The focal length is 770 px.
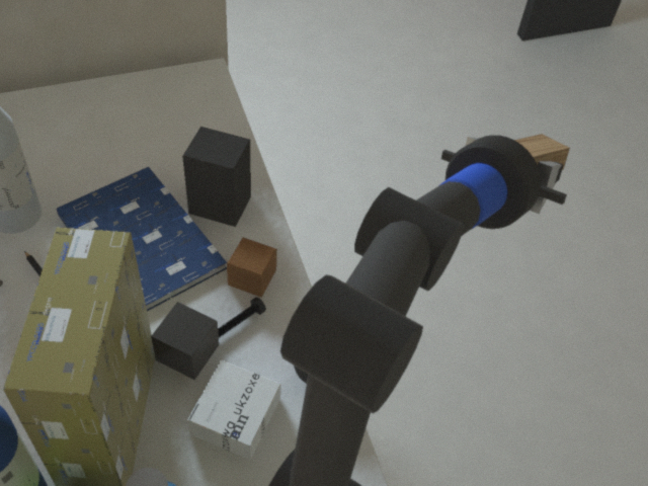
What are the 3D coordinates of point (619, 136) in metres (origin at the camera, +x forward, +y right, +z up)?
(2.249, 0.845, 0.306)

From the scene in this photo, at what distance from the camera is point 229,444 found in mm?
727

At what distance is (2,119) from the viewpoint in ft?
2.575

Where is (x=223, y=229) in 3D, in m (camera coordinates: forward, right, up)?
(0.911, -0.120, 0.016)

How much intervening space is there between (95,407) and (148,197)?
1.307 ft

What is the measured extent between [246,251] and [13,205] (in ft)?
0.886

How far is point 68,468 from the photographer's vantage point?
2.139ft

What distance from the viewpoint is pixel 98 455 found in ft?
2.057

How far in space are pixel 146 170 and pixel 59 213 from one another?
118mm

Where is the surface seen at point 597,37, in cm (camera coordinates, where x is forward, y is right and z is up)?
(254.1, 88.7, 66.5)

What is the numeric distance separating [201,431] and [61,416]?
18.3cm

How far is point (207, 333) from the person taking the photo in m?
0.764

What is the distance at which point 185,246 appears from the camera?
876 millimetres

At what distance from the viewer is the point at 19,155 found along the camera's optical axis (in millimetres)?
824

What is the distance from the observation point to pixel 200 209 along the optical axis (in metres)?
0.908

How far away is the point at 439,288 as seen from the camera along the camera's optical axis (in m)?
1.867

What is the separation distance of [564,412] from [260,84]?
1.256 metres

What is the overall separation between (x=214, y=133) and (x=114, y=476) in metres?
0.393
